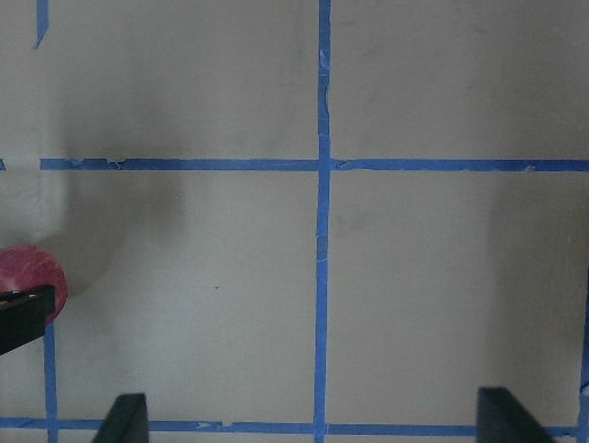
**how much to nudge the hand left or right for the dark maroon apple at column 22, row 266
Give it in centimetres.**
left 20.1 centimetres

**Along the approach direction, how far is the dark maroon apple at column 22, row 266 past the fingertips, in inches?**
about 9.8 inches

